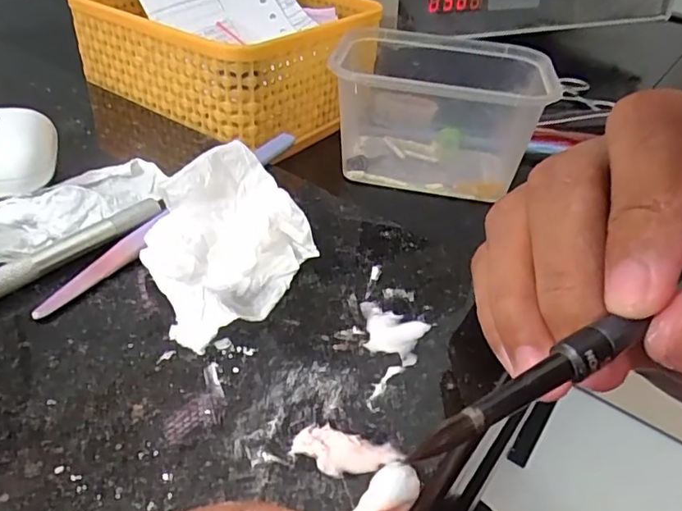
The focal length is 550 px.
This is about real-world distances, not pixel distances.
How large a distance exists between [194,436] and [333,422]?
0.113ft

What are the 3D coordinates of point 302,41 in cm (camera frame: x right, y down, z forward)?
(-1.9, -10.4, 26.4)

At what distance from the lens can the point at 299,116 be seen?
11.37 inches

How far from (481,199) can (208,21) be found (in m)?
0.190

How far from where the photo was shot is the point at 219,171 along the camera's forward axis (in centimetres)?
19.5

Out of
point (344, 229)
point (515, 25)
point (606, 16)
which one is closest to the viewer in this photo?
point (344, 229)

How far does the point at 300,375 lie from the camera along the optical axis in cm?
15.1

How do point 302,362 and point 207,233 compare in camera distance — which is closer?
point 302,362

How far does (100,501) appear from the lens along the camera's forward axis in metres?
0.119

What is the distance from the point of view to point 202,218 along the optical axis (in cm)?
18.4

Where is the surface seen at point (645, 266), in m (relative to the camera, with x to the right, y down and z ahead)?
(0.063, 0.002, 0.114)

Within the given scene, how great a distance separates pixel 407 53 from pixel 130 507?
10.14 inches

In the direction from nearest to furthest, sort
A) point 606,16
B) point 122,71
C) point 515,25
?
point 122,71
point 515,25
point 606,16

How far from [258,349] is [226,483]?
0.134 feet

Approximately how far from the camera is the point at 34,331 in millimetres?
155

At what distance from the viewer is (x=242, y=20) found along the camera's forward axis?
32.4cm

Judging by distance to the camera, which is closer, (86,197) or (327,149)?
(86,197)

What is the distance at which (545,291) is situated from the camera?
0.127 meters

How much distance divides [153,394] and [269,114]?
0.539 feet

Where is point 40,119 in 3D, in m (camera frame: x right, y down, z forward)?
(-0.121, -0.055, 0.221)

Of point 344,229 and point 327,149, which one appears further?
point 327,149

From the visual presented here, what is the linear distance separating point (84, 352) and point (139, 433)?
0.033m

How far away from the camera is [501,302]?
13.8 centimetres
